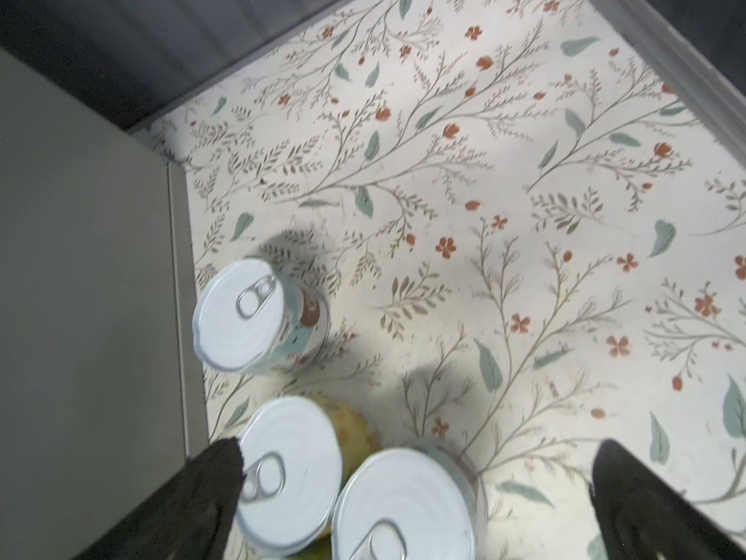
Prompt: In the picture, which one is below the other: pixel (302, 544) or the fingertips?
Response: Pixel (302, 544) appears below the fingertips in the picture.

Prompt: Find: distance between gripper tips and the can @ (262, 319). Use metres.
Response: I estimate 0.184 m.

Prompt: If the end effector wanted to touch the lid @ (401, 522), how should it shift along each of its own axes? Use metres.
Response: The gripper should go 0.006 m to the left, 0.109 m down and 0.045 m forward.

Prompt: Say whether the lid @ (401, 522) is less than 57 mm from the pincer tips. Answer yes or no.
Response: no

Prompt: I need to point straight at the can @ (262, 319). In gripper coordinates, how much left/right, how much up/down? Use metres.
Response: The in-plane displacement from the gripper axis to the can @ (262, 319) amounts to 0.102 m to the left and 0.060 m down.

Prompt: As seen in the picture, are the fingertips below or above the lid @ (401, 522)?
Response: In the picture, the fingertips are above the lid @ (401, 522).

